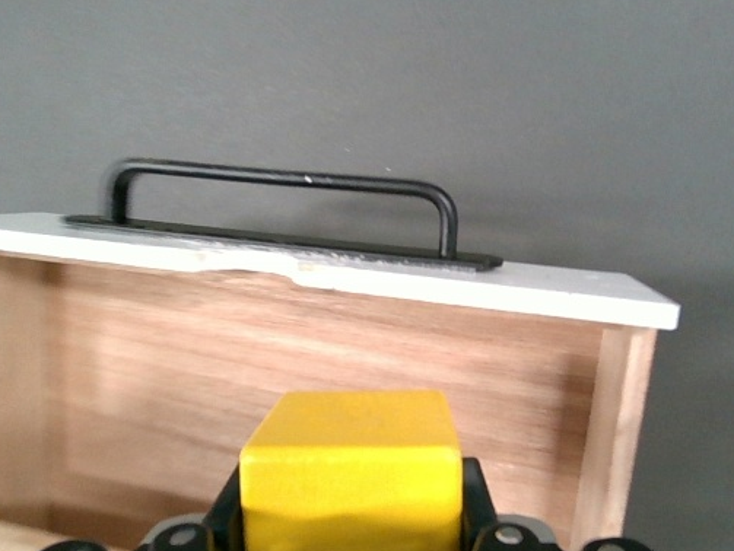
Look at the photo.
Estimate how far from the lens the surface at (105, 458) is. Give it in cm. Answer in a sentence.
The estimated depth of the surface at (105, 458) from the camera is 32.0 centimetres.

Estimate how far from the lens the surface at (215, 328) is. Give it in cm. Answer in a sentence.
The surface at (215, 328) sits 29.9 centimetres from the camera.

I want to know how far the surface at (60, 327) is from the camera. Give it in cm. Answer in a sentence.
Seen from the camera, the surface at (60, 327) lies at a depth of 31.4 centimetres.

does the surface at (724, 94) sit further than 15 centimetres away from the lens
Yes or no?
yes

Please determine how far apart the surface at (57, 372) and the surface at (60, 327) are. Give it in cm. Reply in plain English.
Straight-line distance, the surface at (57, 372) to the surface at (60, 327): 2.6 centimetres.

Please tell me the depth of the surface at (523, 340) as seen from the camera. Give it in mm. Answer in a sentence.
The distance between the lens and the surface at (523, 340) is 272 millimetres.

